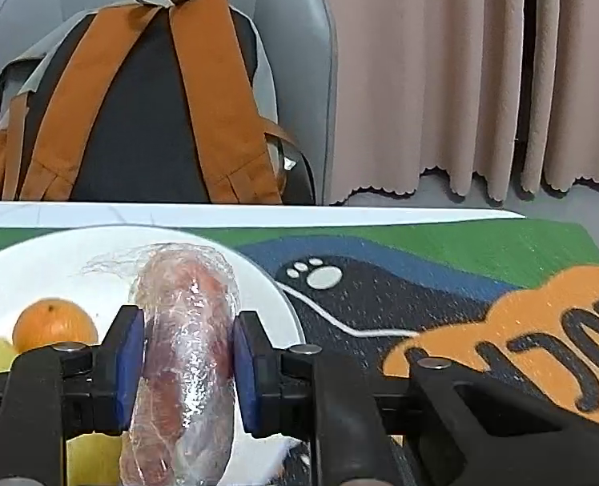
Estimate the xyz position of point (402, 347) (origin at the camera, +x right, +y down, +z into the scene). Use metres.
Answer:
(0.053, 0.053, 0.297)

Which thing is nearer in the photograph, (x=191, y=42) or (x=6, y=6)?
(x=191, y=42)

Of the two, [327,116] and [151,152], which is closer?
[151,152]

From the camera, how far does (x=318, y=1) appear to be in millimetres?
621

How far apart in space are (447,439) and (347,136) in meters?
1.49

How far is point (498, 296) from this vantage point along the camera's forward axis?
31.9 centimetres

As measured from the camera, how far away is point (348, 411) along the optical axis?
8.2 centimetres

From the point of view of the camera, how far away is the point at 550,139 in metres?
1.54

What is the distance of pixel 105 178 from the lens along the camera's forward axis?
23.03 inches

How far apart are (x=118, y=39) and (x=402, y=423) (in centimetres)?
63.6

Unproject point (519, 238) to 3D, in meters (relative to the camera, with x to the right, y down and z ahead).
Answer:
(0.138, 0.000, 0.356)

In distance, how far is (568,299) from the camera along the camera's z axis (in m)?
0.31

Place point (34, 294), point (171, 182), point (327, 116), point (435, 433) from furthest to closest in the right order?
1. point (327, 116)
2. point (171, 182)
3. point (34, 294)
4. point (435, 433)

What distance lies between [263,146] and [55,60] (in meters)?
0.28

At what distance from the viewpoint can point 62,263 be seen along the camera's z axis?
307mm

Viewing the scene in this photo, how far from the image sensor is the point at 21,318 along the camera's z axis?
260mm

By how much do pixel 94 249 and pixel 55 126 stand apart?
35.1cm

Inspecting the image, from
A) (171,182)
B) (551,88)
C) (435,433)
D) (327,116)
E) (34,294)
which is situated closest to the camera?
(435,433)

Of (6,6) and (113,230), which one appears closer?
(113,230)

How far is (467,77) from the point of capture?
4.637ft

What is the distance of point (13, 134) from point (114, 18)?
0.18m

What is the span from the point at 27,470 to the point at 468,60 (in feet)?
4.83

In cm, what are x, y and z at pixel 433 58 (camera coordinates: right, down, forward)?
(34.7, -44.9, 142.6)
